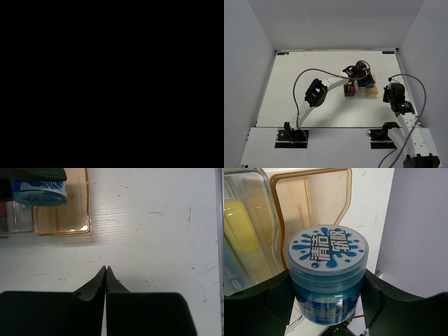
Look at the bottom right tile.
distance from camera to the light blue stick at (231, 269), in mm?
Somewhere near 132 millimetres.

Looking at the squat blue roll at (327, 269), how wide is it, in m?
My estimate is 0.060 metres.

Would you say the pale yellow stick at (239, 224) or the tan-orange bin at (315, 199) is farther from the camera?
The tan-orange bin, I'd say.

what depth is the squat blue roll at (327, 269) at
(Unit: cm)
The camera is 8.7 centimetres from the squat blue roll at (327, 269).

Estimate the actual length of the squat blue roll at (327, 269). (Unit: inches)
3.6 inches end to end.

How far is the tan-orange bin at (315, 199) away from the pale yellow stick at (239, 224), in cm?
approx 10.0 centimetres

